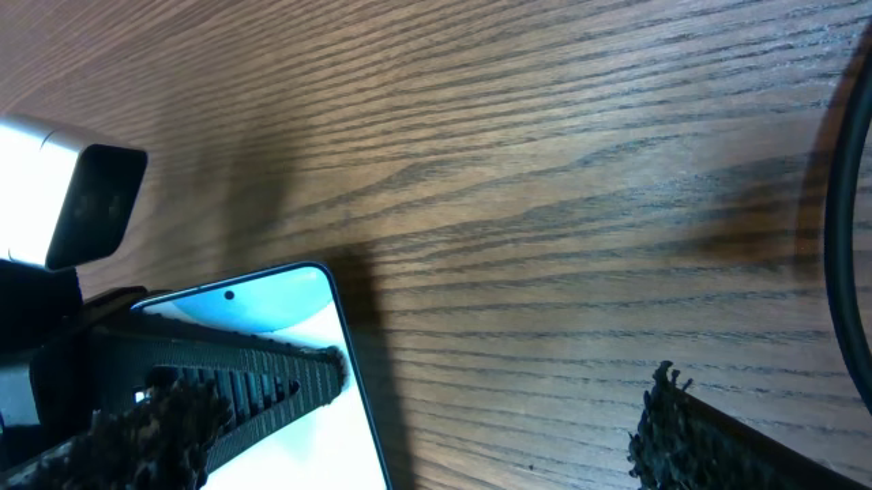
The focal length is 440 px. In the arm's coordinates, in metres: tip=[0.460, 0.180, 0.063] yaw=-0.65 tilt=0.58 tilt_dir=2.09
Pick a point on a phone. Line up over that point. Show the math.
Phone: at (277, 304)
Where the gripper would land: (535, 307)
Error right in the picture ≈ -0.089 m
Error up in the picture ≈ -0.005 m
Picture right, in the arm's axes = (cos(yaw), sin(yaw)) = (cos(-0.65), sin(-0.65)) = (0.796, -0.605)
Picture up, in the arm's axes = (-sin(yaw), cos(yaw)) = (0.605, 0.796)
Move = error right * picture right + error up * picture up = -0.089 * (0.796, -0.605) + (-0.005) * (0.605, 0.796) = (-0.074, 0.050) m
New position = tip + move = (0.460, 0.180) + (-0.074, 0.050) = (0.386, 0.230) m
Distance to move = sqrt((-0.074)^2 + 0.050^2) = 0.089 m
Lined up already (within 0.02 m)? 0.089 >= 0.02, so no
